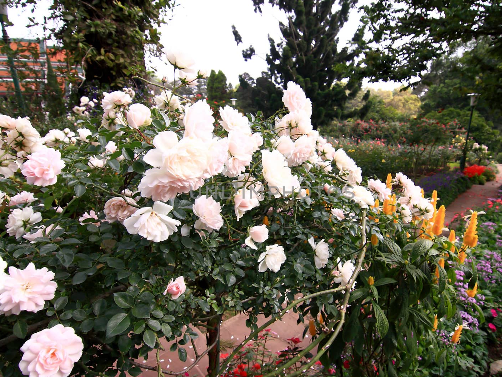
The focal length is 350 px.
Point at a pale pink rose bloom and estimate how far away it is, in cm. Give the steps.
Location: (166, 185)
Endpoints: (138, 185), (203, 184)
Size in the image = sqrt((203 - 138)^2 + (185 - 184)^2) = 65 px
Physical size ≈ 8.7 cm
Distance from the camera = focal length * physical size / size in the image = 350 * 8.7 / 65 = 46.8 cm
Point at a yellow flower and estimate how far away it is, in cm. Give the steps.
Location: (471, 231)
Endpoints: (469, 246), (474, 211)
Size in the image = sqrt((474 - 469)^2 + (246 - 211)^2) = 35 px
Physical size ≈ 9.3 cm
Distance from the camera = focal length * physical size / size in the image = 350 * 9.3 / 35 = 93.0 cm
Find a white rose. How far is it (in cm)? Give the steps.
Location: (152, 223)
Endpoints: (124, 224), (179, 221)
Size in the image = sqrt((179 - 124)^2 + (224 - 221)^2) = 55 px
Physical size ≈ 7.7 cm
Distance from the camera = focal length * physical size / size in the image = 350 * 7.7 / 55 = 49.0 cm
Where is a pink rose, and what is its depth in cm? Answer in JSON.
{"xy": [26, 290], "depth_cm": 45.5}
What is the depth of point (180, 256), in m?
0.58
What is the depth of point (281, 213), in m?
0.72
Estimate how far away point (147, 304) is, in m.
0.52
